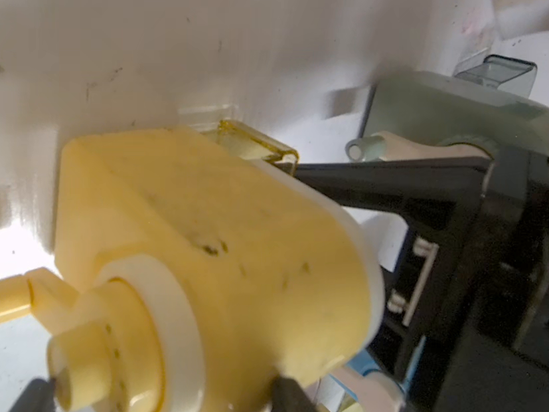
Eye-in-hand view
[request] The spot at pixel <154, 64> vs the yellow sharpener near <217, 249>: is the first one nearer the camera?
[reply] No.
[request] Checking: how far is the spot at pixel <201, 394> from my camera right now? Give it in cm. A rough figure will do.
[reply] It's roughly 9 cm from the lens.
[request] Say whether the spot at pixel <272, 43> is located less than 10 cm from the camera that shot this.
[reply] No.
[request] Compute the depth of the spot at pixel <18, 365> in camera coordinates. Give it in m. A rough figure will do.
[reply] Looks like 0.15 m.
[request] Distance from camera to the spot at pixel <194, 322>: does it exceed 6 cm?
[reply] Yes.
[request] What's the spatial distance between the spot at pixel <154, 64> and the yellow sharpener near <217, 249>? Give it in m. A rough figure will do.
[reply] 0.07 m or so.
